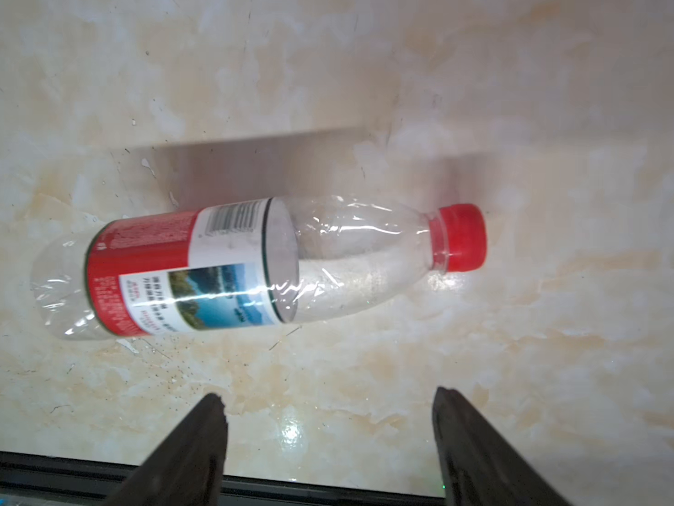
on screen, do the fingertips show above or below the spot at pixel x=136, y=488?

Above

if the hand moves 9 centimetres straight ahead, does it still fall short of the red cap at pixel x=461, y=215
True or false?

False

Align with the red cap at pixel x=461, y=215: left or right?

Right

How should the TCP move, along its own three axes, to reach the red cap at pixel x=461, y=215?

Right by 6.1 centimetres / up by 3.0 centimetres / forward by 7.1 centimetres

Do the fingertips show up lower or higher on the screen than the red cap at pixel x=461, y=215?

Lower

